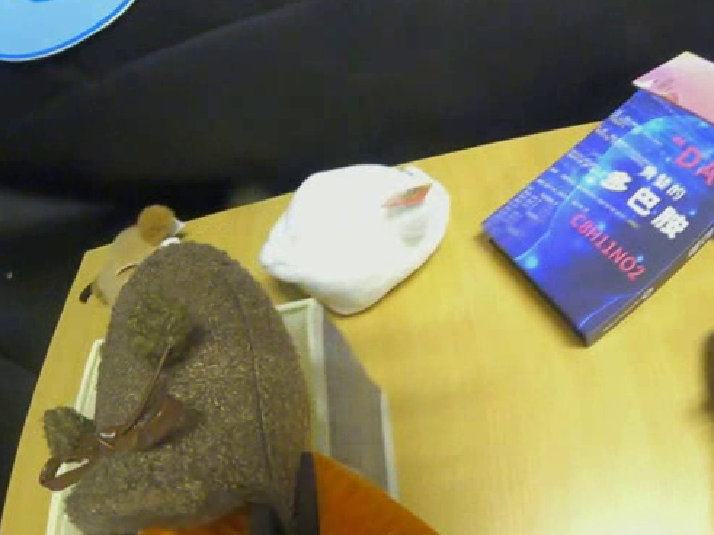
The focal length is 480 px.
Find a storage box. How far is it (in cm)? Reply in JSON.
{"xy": [345, 426], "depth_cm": 26.6}
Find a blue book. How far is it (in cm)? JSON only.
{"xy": [630, 201], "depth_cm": 35.6}
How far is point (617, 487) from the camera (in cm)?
26.6
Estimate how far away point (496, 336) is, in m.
0.404
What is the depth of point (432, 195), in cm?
44.2
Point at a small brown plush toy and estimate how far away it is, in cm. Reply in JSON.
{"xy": [133, 244], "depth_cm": 64.0}
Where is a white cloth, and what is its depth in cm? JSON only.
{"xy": [345, 244], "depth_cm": 41.2}
